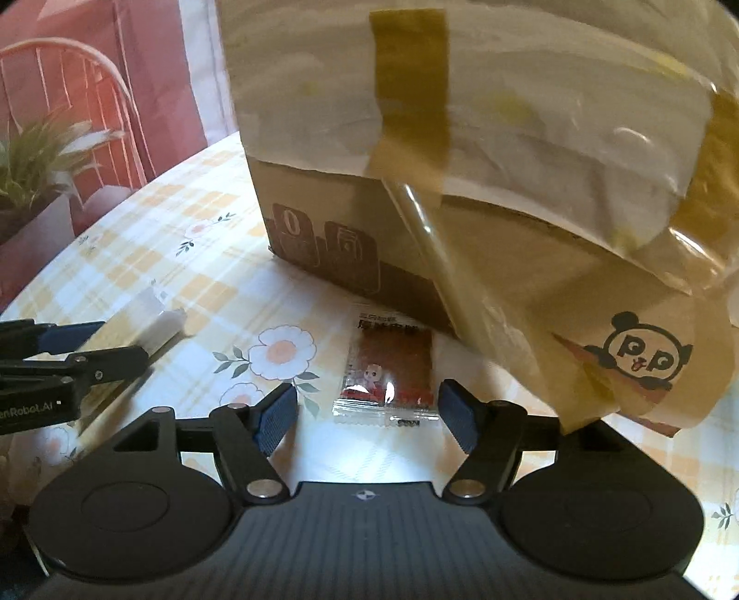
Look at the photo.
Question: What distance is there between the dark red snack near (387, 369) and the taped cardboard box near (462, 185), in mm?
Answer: 97 millimeters.

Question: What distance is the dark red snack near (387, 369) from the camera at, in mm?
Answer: 171 millimeters.

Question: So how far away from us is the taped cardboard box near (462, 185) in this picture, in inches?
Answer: 4.4 inches.

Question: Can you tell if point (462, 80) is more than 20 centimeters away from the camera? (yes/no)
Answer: No.

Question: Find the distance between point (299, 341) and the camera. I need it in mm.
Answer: 189 millimeters.

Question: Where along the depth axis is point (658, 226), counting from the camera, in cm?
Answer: 7.5 centimeters.

